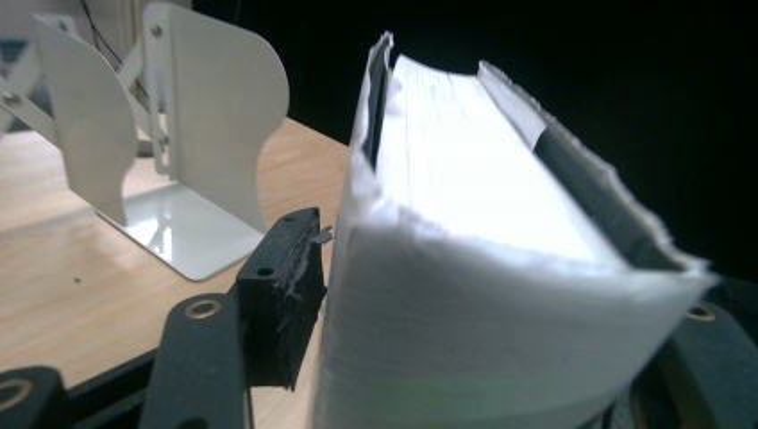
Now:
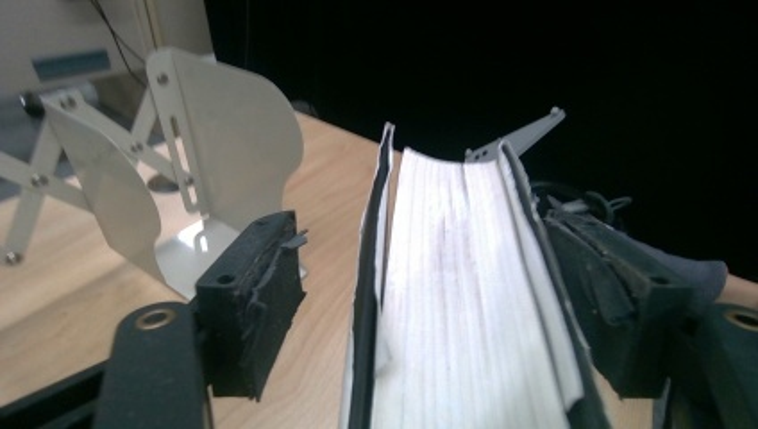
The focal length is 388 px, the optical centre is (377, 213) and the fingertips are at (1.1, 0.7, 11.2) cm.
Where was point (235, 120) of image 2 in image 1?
[223, 78]
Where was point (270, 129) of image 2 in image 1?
[258, 88]
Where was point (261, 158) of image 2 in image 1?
[244, 118]
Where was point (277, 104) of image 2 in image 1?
[270, 63]
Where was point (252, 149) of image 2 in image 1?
[236, 108]
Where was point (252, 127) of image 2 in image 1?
[240, 86]
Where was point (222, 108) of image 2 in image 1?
[212, 65]
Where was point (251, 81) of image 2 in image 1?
[246, 37]
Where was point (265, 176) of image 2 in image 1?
[242, 141]
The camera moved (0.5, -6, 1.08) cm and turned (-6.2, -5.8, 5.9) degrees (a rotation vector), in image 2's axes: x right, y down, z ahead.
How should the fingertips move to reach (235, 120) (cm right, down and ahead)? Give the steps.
Match in image 1: (223, 78)
Lens distortion: small
With the camera's turn undone = (223, 78) rotated by (6.2, 5.8, -5.9) degrees = (246, 50)
Parallax in y = 50 − 120 = -70 px
Pixels from centre = 50 − 213 = -163 px
Depth = (focal length × move down − pixels from centre × move ahead) / parallax = (388 × (-6) − (-163) × 1.08) / (-70) = (-2328 − (-176.04)) / (-70) = -2151.96 / (-70) = 30.7 cm
Right of the camera = (x − centre x) × depth / focal length = (235 − 377) × 30.7 / 388 = -11.2 cm
Down from the camera = (y − centre y) × depth / focal length = (120 − 213) × 30.7 / 388 = -7.4 cm
Offset = (right, down, depth) − fingertips = (-11.2, -7.4, 30.7) − (1.1, 0.7, 11.2) = (-12.3, -8.1, 19.5) cm
Would the fingertips close on that exact spot? no
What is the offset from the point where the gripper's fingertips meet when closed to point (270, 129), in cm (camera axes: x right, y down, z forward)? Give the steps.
Match in image 1: (258, 88)
Lens distortion: small
With the camera's turn undone = (258, 88) rotated by (6.2, 5.8, -5.9) degrees = (282, 55)
Parallax in y = 55 − 129 = -74 px
Pixels from centre = 55 − 213 = -158 px
Depth = (focal length × move down − pixels from centre × move ahead) / parallax = (388 × (-6) − (-158) × 1.08) / (-74) = (-2328 − (-170.64)) / (-74) = -2157.36 / (-74) = 29.2 cm
Right of the camera = (x − centre x) × depth / focal length = (270 − 377) × 29.2 / 388 = -8.1 cm
Down from the camera = (y − centre y) × depth / focal length = (129 − 213) × 29.2 / 388 = -6.3 cm
Offset = (right, down, depth) − fingertips = (-8.1, -6.3, 29.2) − (1.1, 0.7, 11.2) = (-9.2, -7.0, 18.0) cm
Would the fingertips close on that exact spot? no
